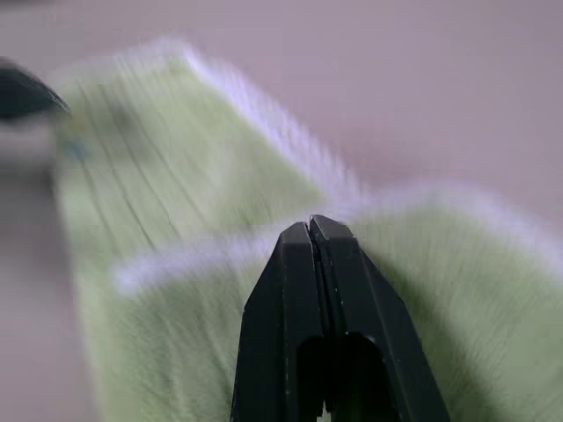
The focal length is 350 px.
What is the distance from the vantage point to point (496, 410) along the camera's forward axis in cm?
7.4

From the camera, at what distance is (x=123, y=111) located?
22.6 cm

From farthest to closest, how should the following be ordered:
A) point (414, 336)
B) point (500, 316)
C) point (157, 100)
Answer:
point (157, 100) > point (500, 316) > point (414, 336)

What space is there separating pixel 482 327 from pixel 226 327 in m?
0.063

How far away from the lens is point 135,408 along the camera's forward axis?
0.262 ft

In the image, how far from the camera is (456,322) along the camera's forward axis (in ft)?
0.276

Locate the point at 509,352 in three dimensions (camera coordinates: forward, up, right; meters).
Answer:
(0.080, -0.033, 0.055)

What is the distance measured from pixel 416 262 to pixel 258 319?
0.180ft

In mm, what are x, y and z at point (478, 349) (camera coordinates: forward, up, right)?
(80, -32, 47)

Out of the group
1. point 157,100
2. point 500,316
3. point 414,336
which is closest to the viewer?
point 414,336

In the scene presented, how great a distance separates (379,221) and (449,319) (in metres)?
0.039

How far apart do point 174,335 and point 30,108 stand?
0.143 metres

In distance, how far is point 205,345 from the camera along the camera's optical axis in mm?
86

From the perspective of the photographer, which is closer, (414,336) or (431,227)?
(414,336)

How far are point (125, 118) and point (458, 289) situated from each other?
20.9cm

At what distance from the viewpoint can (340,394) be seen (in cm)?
6.4

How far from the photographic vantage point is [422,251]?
10.0 cm

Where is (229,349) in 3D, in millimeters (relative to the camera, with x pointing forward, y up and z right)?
(84, -34, -12)

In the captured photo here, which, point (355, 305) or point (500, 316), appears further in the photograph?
point (500, 316)

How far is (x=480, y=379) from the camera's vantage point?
0.251ft

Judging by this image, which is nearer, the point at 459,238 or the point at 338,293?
the point at 338,293

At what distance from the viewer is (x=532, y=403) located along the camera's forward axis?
2.94 inches

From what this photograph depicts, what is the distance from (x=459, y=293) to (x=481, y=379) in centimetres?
2.1
